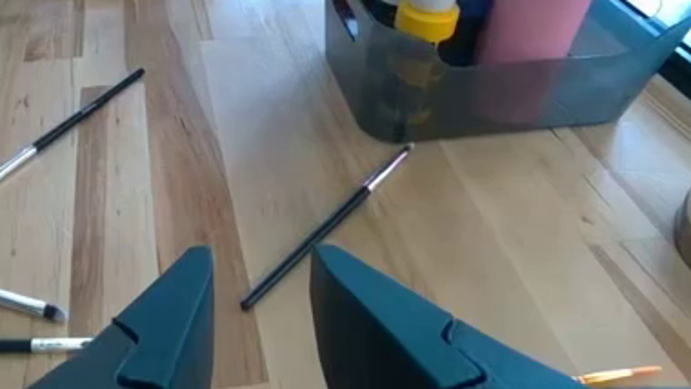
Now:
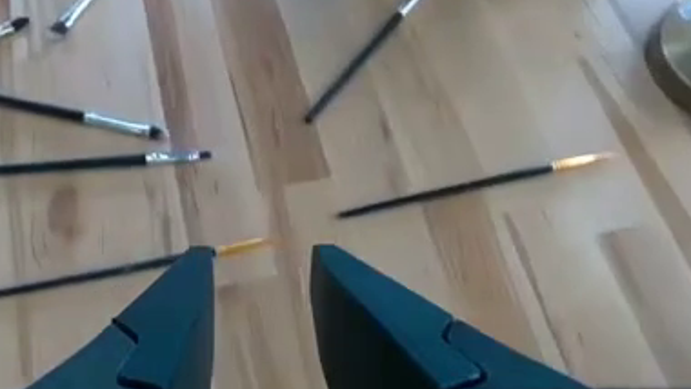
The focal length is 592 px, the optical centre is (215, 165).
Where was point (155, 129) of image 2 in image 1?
[52, 309]
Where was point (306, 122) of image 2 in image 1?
[243, 309]
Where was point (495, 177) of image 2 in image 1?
out of view
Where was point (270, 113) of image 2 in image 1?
hidden
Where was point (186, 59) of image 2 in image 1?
[110, 229]
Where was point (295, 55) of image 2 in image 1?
[239, 230]
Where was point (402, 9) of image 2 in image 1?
[369, 184]
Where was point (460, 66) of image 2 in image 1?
[441, 249]
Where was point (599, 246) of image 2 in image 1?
out of view
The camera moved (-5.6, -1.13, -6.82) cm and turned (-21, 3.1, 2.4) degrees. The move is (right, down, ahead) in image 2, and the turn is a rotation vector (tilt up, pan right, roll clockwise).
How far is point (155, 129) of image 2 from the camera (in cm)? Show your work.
Same point in image 1: (52, 309)
Lens distortion: small
With the camera's turn undone = (52, 309) rotated by (21, -3.1, -2.4) degrees = (22, 97)
Shift in x = 22 - 155 = -133 px
Pixels from centre = 22 - 215 = -193 px
Depth = (focal length * move right - pixels from centre * move ahead) / shift = (592 * (-5.6) - (-193) * (-6.82)) / (-133) = (-3315.2 - 1316.26) / (-133) = -4631.46 / (-133) = 34.8 cm
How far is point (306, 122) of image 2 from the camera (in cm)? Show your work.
Same point in image 1: (243, 309)
Lens distortion: small
With the camera's turn undone = (243, 309) rotated by (21, -3.1, -2.4) degrees = (212, 88)
Shift in x = 212 - 306 = -94 px
Pixels from centre = 212 - 215 = -3 px
Depth = (focal length * move right - pixels from centre * move ahead) / shift = (592 * (-5.6) - (-3) * (-6.82)) / (-94) = (-3315.2 - 20.46) / (-94) = -3335.66 / (-94) = 35.5 cm
